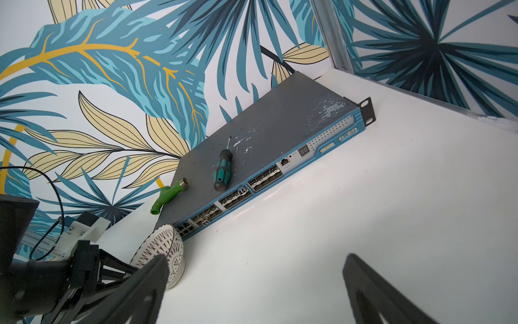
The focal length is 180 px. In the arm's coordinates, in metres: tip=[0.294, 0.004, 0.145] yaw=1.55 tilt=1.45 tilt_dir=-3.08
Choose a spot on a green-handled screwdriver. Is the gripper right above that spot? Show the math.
Green-handled screwdriver: pixel (222, 173)
Where the gripper would land: below the picture
Error right in the picture ≈ -0.110 m
Error up in the picture ≈ 0.200 m
Picture right, in the arm's axes = (cos(yaw), sin(yaw)) = (cos(1.55), sin(1.55)) = (0.021, 1.000)
Picture up, in the arm's axes = (-sin(yaw), cos(yaw)) = (-1.000, 0.021)
Move = error right * picture right + error up * picture up = -0.110 * (0.021, 1.000) + 0.200 * (-1.000, 0.021) = (-0.202, -0.106) m
Goal = tip + move = (0.294, 0.004) + (-0.202, -0.106) = (0.092, -0.102) m
Length of the move = sqrt((-0.202)^2 + (-0.106)^2) = 0.228 m
Lined up (within 0.02 m)? 0.228 >= 0.02, so no
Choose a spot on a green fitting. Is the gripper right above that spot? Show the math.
Green fitting: pixel (168, 191)
Where the gripper would land: below the picture
Error right in the picture ≈ -0.282 m
Error up in the picture ≈ 0.254 m
Picture right, in the arm's axes = (cos(yaw), sin(yaw)) = (cos(1.55), sin(1.55)) = (0.021, 1.000)
Picture up, in the arm's axes = (-sin(yaw), cos(yaw)) = (-1.000, 0.021)
Move = error right * picture right + error up * picture up = -0.282 * (0.021, 1.000) + 0.254 * (-1.000, 0.021) = (-0.260, -0.277) m
Goal = tip + move = (0.294, 0.004) + (-0.260, -0.277) = (0.034, -0.273) m
Length of the move = sqrt((-0.260)^2 + (-0.277)^2) = 0.380 m
Lined up (within 0.02 m)? 0.380 >= 0.02, so no
